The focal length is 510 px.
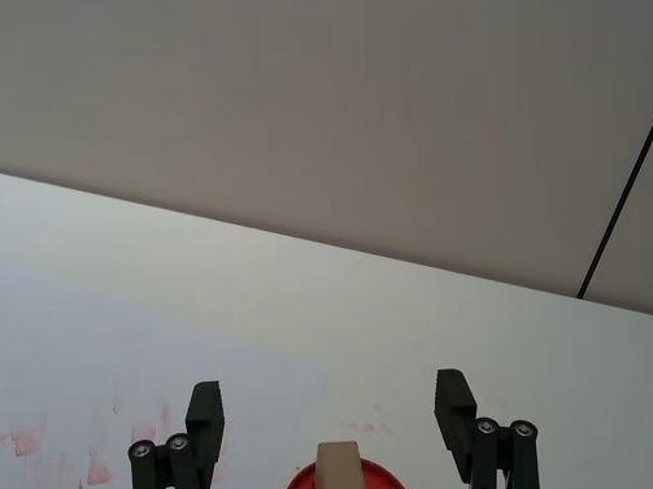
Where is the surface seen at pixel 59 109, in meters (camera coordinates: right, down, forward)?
(-0.245, -0.124, 0.464)

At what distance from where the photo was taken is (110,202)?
46.5 centimetres

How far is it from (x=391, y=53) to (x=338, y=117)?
0.204ft

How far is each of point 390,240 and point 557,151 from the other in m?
0.150

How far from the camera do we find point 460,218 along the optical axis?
430 millimetres

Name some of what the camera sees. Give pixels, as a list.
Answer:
- stamp (339, 463)

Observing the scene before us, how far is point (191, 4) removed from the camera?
393 millimetres

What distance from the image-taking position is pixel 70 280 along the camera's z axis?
1.186 feet

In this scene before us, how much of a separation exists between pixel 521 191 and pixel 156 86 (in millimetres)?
313

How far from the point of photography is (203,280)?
1.224 feet

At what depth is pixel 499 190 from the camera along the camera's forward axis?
412mm

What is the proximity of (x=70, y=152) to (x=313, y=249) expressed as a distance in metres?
0.259

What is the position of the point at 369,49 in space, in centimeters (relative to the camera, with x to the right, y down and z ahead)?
(3.2, -14.5, 38.3)

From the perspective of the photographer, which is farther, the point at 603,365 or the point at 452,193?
the point at 452,193

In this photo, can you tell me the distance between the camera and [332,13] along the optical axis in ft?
1.233

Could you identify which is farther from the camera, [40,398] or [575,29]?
[575,29]

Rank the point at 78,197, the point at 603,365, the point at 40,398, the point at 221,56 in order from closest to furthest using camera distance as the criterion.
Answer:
the point at 40,398 → the point at 603,365 → the point at 221,56 → the point at 78,197

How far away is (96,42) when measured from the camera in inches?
16.75
